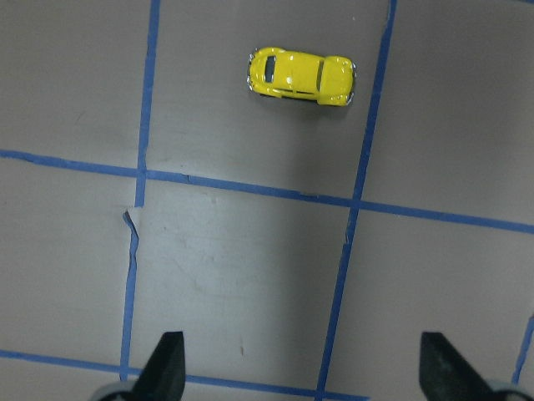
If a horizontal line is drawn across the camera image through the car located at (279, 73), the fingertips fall below it.
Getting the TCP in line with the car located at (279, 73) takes 0.5 centimetres to the left and 15.8 centimetres up.
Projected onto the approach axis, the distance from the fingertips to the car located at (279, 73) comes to 23.9 centimetres.
